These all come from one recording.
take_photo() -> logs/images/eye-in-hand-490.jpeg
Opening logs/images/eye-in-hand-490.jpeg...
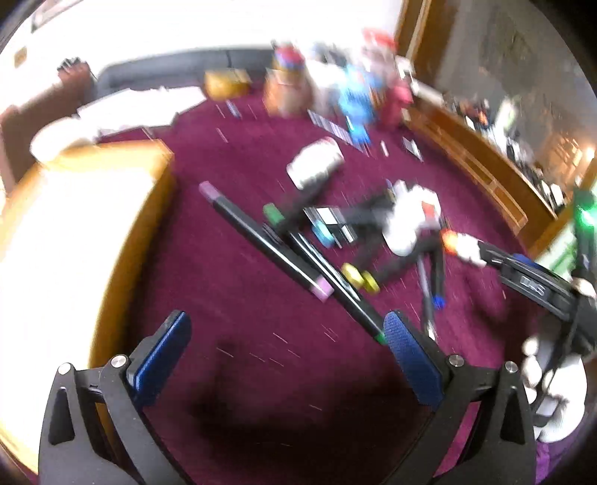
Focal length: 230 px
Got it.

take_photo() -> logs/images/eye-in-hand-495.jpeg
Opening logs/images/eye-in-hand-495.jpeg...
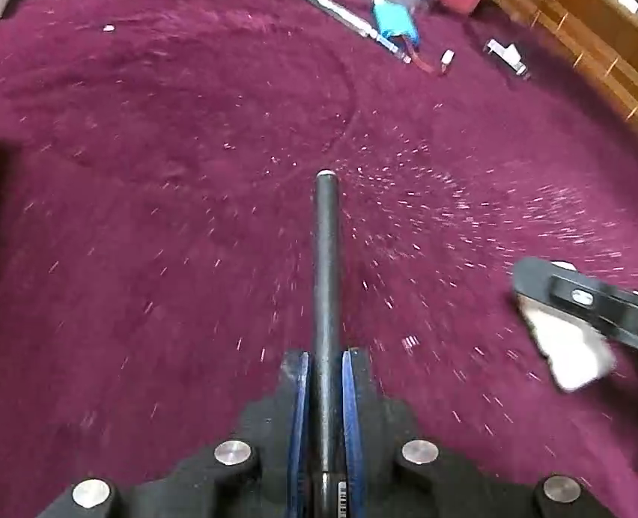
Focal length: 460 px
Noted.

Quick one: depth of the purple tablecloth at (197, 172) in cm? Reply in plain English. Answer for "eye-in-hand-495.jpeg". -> From the look of it, the purple tablecloth at (197, 172) is 22.4 centimeters from the camera.
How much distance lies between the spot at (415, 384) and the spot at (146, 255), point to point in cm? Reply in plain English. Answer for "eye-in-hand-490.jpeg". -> The segment joining the spot at (415, 384) and the spot at (146, 255) has a length of 20.0 centimeters.
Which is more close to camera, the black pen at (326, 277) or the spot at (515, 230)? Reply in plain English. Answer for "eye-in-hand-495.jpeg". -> Comparing the black pen at (326, 277) and the spot at (515, 230), the smaller distance from the camera belongs to the black pen at (326, 277).
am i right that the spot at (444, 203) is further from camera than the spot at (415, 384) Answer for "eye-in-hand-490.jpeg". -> yep
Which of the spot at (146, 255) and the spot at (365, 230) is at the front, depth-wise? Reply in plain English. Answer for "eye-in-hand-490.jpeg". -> In the comparison between the spot at (146, 255) and the spot at (365, 230), the closer to the camera is the spot at (146, 255).
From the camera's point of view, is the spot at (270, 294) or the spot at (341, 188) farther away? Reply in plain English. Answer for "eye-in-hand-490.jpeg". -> Between the spot at (341, 188) and the spot at (270, 294), the greater distance from the camera belongs to the spot at (341, 188).
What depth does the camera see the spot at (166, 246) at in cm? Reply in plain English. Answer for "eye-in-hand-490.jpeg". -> The spot at (166, 246) lies at roughly 17.9 centimeters from the camera.
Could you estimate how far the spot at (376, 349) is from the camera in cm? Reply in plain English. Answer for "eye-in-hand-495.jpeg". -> The spot at (376, 349) has a depth from the camera of 19.1 centimeters.
